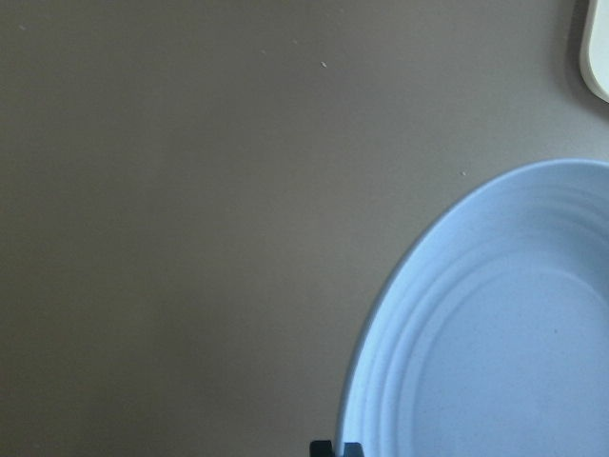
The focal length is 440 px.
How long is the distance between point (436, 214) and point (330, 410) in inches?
5.49

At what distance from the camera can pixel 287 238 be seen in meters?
0.26

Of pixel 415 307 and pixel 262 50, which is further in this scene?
pixel 262 50

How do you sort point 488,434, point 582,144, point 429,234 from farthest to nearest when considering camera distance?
point 582,144 → point 488,434 → point 429,234

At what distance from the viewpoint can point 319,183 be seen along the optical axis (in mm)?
266

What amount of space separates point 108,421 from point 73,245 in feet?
0.29

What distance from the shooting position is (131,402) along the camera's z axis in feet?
0.74

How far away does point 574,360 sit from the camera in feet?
0.67

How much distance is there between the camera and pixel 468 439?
0.19 metres

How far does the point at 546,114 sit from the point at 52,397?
0.36 metres

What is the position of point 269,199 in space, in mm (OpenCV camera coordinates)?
(-20, -18, 256)

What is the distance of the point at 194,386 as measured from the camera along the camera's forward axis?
23.6 centimetres

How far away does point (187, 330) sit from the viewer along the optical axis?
237 mm

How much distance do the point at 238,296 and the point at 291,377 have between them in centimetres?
5.6

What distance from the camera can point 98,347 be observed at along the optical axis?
0.730 ft

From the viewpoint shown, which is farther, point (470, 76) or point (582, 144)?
point (582, 144)

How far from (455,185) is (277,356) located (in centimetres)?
16.1

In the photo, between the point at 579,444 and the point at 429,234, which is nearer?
the point at 429,234

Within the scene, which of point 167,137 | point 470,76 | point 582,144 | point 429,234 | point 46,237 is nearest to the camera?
point 429,234

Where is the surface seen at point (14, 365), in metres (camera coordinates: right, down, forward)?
(-0.139, 0.064, 0.210)

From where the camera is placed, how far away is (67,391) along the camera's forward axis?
21.7cm

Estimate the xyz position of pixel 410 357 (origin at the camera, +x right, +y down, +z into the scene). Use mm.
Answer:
(43, 51, 180)
